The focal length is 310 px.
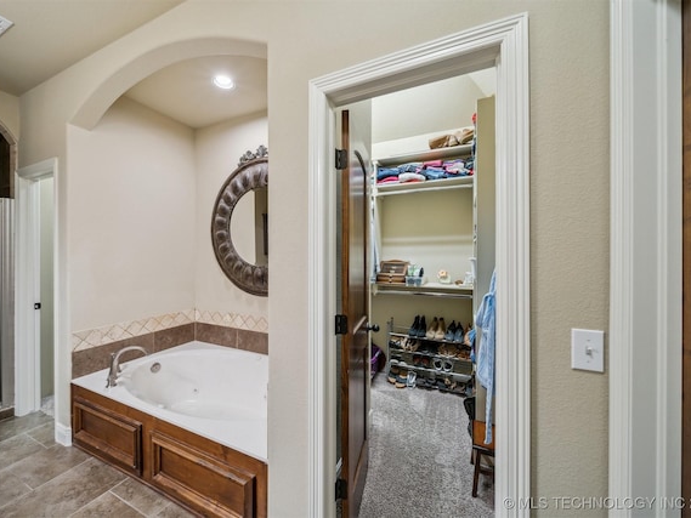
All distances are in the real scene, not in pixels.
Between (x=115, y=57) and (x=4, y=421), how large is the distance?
9.58 ft

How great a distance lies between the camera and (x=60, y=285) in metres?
2.18

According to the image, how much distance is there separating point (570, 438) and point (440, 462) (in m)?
1.40

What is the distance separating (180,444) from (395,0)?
2309 mm

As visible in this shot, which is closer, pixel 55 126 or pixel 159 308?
pixel 55 126

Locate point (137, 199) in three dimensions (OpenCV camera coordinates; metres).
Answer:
(-1.75, -0.50, 2.56)

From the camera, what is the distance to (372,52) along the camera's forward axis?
1.18 meters

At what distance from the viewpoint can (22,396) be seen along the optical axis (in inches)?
99.0

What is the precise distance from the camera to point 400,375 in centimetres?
331

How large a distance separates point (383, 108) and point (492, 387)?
9.52 ft

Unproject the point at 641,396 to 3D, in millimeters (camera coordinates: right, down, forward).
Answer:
(764, 355, 828)

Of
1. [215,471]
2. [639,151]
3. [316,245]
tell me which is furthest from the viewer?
[215,471]

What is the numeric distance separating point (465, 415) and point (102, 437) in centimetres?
269

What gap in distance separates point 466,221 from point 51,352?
4231 millimetres

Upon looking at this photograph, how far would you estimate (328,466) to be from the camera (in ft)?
4.19

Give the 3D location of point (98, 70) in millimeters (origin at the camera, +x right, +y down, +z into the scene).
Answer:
(-1585, -1208, 1949)

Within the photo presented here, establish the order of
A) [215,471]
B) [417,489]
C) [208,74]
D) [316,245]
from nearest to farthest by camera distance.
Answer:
[316,245]
[215,471]
[417,489]
[208,74]

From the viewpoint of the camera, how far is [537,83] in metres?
0.96

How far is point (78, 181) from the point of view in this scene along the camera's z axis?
2177 millimetres

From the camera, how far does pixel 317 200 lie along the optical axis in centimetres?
125

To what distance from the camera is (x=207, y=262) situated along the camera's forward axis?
299 cm

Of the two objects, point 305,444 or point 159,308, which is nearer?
point 305,444

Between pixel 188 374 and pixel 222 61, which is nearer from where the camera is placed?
pixel 222 61
